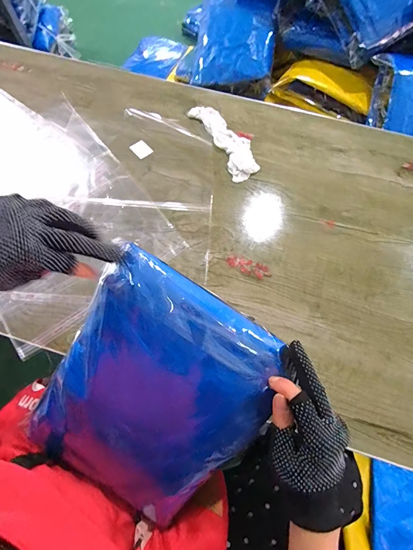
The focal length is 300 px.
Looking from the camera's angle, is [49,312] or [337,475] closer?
[337,475]

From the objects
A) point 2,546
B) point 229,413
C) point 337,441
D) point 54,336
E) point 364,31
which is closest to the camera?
point 2,546

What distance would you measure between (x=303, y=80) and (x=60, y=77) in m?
0.630

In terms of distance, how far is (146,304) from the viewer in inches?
12.48

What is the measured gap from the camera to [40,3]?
1.213 m

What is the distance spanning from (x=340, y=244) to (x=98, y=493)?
0.521 metres

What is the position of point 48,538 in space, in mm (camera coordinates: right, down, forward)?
(-121, 203, 232)

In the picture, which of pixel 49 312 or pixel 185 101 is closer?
pixel 49 312

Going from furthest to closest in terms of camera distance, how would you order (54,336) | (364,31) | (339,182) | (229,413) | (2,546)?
(364,31) > (339,182) > (54,336) > (229,413) > (2,546)

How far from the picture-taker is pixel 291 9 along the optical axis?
34.75 inches

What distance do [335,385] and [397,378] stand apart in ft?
0.294

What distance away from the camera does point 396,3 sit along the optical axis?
72.8cm

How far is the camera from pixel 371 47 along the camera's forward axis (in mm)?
761

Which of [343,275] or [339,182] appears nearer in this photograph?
[343,275]

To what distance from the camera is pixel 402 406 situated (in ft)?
1.373

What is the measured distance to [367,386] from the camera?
427mm

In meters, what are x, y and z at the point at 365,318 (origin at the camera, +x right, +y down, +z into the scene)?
(0.245, 0.068, 0.465)

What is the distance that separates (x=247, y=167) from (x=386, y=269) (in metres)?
0.300

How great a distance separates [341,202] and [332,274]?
148mm

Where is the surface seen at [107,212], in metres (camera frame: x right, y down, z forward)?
(-0.174, -0.110, 0.530)

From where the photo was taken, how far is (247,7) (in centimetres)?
90.4

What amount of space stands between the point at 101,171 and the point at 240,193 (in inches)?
10.34

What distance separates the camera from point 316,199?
546 mm
